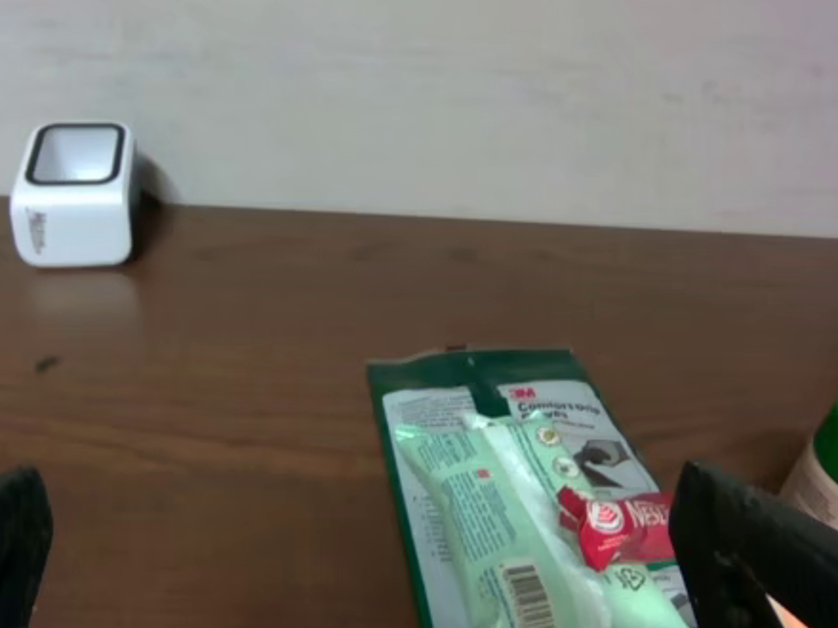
1. What forward advance puts the fingertips level with the white barcode strip? (in cm) A rough figure will do. Leave out the unit.
9
2. What is the full left/right, up/down, forward/back move of the jaws toward the red sachet? (in cm) A rough figure will do. Leave out the unit. Positive means right and down and forward.
[10, 11, 11]
3. What planar nudge makes the fingers point straight at the white barcode strip? (in cm) A rough figure will do. Leave out the unit. Count right and down as positive.
[7, 13]
